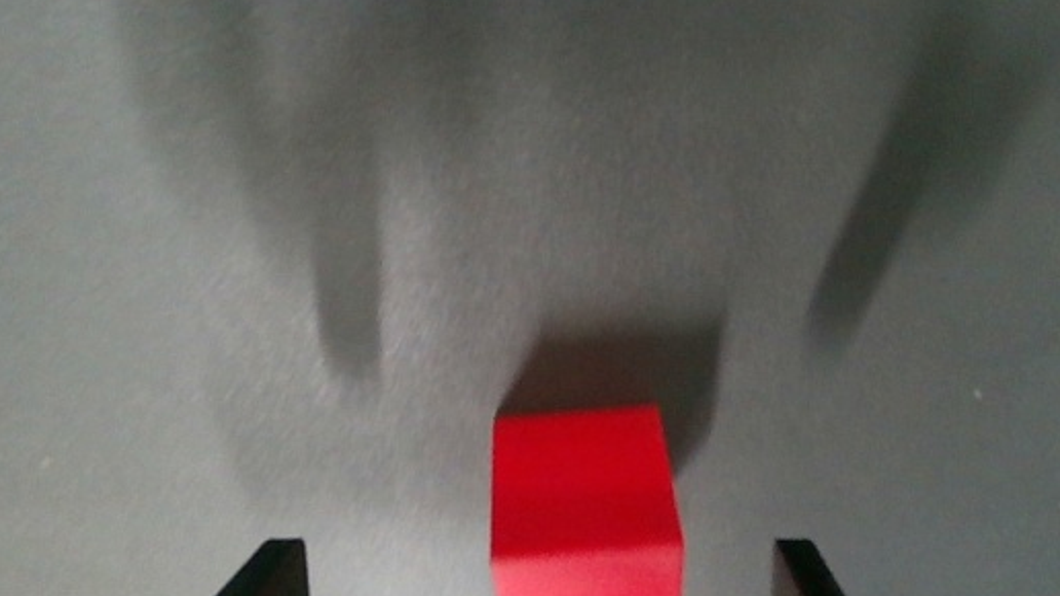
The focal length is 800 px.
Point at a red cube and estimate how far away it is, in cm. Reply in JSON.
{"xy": [586, 525], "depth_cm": 14.7}
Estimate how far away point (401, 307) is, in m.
0.150
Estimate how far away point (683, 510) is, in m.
0.193
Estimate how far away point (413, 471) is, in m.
0.178
